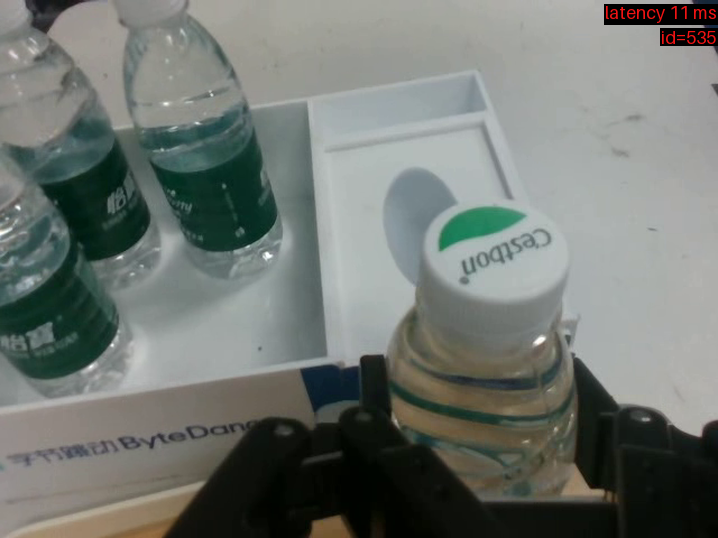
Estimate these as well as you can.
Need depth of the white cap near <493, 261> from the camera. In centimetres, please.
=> 14.5 centimetres
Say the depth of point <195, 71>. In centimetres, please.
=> 32.8 centimetres
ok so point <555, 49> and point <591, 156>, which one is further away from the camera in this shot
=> point <555, 49>
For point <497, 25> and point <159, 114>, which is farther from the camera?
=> point <497, 25>
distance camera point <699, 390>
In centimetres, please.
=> 35.0 centimetres
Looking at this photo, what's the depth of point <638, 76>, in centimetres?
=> 51.6 centimetres
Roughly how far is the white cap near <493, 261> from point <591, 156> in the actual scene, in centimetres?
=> 35.5 centimetres
